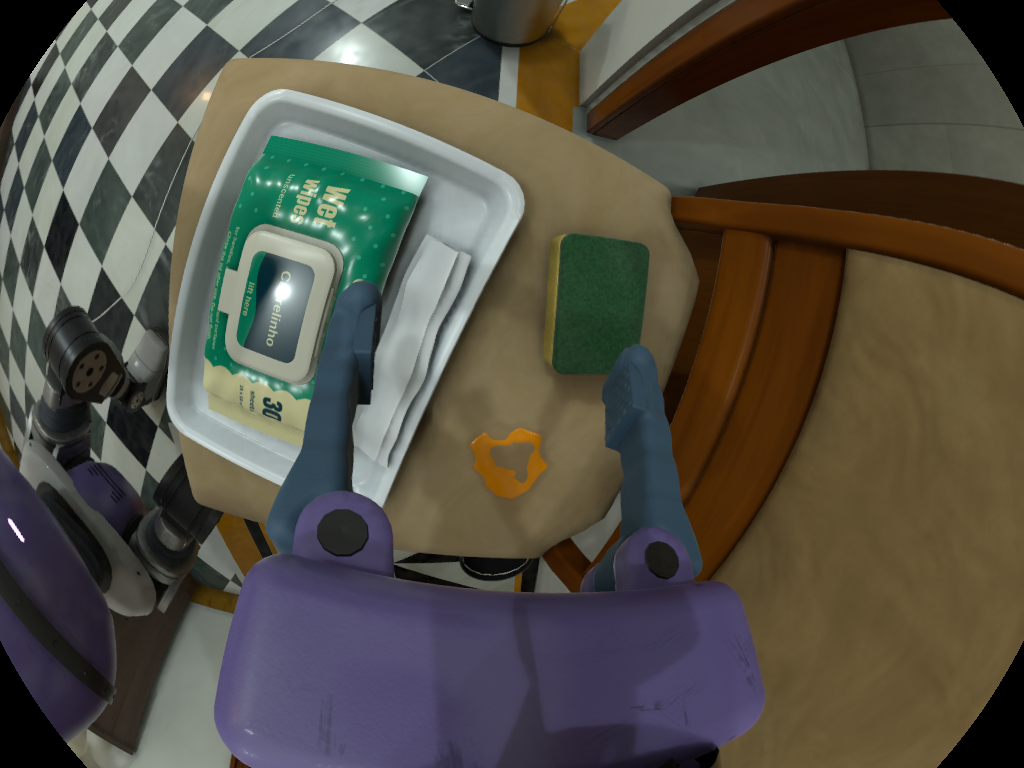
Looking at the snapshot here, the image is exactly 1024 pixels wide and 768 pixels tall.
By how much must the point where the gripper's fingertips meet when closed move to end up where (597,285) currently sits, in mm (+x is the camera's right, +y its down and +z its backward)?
(60, -48, -80)

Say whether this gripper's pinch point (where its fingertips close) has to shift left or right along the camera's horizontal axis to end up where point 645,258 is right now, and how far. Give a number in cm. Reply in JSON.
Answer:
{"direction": "right", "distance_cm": 9.6}

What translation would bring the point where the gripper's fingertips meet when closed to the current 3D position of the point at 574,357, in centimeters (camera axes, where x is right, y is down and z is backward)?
(4.6, -0.1, -9.5)

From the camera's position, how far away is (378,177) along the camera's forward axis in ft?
0.586

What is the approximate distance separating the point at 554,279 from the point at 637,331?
69 millimetres

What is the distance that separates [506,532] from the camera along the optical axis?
1.033 feet

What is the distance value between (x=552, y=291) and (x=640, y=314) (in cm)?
6.4

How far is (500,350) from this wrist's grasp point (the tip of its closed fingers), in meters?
0.117

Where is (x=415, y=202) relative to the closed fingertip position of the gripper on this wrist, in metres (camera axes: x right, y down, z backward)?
(-0.056, -0.096, -0.054)

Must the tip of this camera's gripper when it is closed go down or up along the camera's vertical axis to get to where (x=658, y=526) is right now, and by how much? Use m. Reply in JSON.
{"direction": "down", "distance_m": 0.051}

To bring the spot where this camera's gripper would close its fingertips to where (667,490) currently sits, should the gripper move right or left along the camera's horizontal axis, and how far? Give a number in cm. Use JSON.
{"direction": "right", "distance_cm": 4.6}

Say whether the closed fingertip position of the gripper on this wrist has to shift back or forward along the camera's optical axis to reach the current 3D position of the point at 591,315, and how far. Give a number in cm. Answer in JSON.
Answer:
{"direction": "forward", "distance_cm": 8.7}

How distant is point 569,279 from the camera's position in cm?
21.0

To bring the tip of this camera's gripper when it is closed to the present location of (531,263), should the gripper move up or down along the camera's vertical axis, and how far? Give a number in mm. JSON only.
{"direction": "up", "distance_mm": 68}

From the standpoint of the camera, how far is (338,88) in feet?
0.525

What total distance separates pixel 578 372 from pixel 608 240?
9.2 cm

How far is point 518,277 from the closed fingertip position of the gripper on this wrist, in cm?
11.7

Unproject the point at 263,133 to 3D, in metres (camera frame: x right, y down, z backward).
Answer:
(-0.177, -0.178, -0.154)

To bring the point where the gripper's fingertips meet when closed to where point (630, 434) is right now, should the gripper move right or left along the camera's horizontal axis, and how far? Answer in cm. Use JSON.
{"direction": "right", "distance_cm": 4.4}

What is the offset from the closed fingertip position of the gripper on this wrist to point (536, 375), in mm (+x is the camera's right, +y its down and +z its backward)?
(23, 10, -129)
